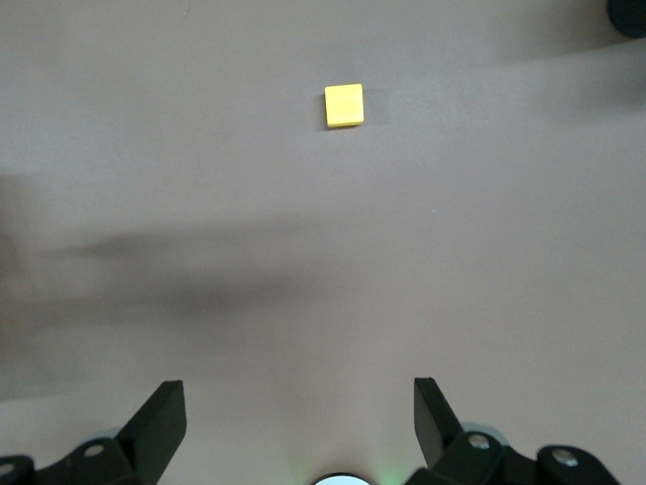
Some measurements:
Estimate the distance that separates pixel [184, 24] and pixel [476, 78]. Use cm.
41.8
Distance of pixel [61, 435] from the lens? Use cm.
68.6
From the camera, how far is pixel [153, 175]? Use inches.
23.0
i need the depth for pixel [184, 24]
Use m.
0.540
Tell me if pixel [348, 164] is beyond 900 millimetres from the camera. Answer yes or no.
no
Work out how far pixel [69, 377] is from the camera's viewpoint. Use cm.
66.0
